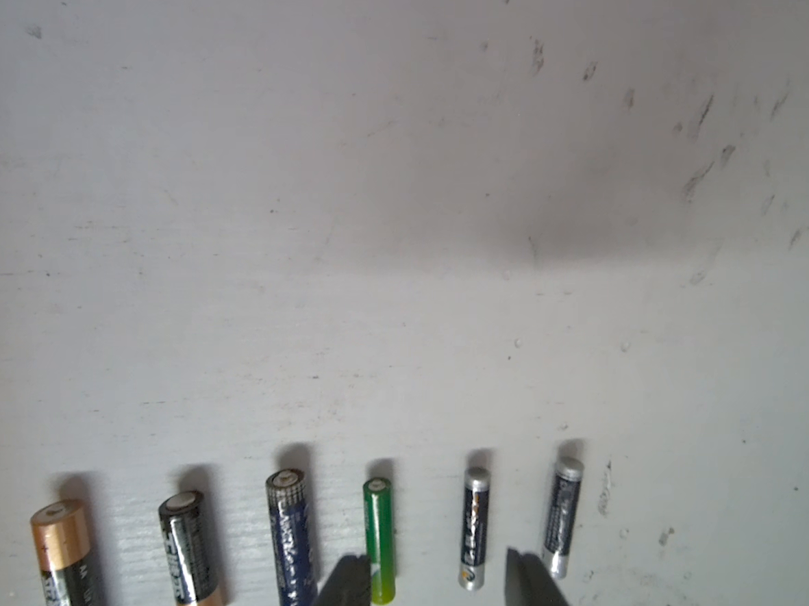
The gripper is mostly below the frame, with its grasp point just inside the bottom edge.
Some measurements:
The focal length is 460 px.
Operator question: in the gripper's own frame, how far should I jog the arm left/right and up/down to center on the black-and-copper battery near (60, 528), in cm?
left: 12.2 cm / down: 3.7 cm
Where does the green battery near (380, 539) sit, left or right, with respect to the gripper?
left
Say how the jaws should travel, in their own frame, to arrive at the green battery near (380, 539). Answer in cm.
left: 1.9 cm / down: 5.2 cm / forward: 5.1 cm
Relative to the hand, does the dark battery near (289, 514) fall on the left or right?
left
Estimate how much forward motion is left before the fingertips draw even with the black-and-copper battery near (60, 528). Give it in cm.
approximately 4.2 cm
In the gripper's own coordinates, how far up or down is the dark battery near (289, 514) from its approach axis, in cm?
down: 3.7 cm
